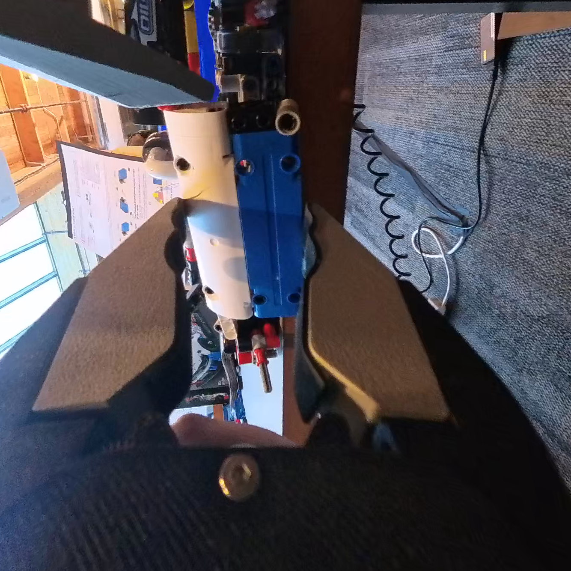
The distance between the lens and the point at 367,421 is 0.070 meters.
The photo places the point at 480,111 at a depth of 0.896 meters.
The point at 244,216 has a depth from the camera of 0.130 meters.
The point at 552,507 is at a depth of 0.061 meters.
